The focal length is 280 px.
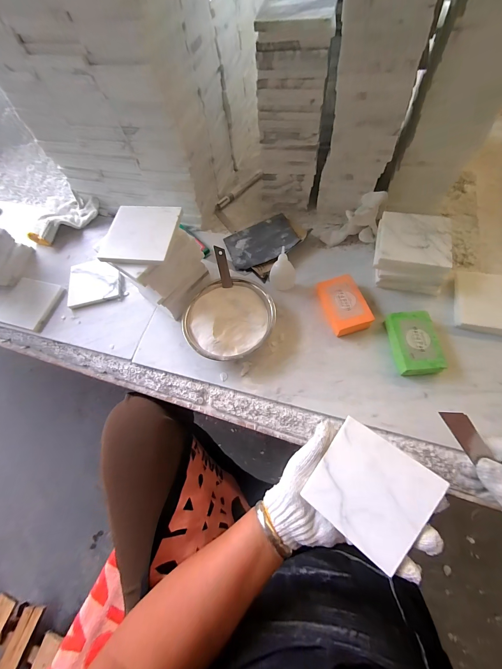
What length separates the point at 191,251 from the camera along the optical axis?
1.426 ft

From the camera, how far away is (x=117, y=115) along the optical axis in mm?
427

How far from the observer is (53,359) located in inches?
20.65

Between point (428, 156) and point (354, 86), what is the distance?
0.566 ft

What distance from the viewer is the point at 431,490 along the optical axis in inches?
10.22

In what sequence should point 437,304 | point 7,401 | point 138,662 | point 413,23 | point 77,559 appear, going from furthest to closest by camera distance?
point 7,401 > point 77,559 > point 437,304 > point 413,23 > point 138,662

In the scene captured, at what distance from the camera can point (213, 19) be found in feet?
1.45

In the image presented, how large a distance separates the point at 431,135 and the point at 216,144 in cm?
38.5

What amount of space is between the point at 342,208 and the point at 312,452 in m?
0.49

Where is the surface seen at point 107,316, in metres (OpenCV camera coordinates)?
(-0.275, -0.036, 0.534)

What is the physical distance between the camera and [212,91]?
0.50m

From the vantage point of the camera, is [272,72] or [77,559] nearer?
[272,72]

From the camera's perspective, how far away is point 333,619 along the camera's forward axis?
1.011 ft

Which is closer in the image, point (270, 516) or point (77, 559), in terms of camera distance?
point (270, 516)

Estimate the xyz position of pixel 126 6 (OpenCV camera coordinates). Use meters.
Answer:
(-0.140, -0.371, 0.302)

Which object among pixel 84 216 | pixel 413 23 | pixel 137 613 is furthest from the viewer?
pixel 84 216

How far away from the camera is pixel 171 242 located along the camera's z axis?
388 mm

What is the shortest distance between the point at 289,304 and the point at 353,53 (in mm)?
348

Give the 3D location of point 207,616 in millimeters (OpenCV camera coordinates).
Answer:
(-41, 271, 276)

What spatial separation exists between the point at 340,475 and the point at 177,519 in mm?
244

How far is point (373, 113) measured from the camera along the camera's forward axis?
0.40 metres

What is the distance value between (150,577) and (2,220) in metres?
0.82

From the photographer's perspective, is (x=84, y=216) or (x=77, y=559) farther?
(x=77, y=559)
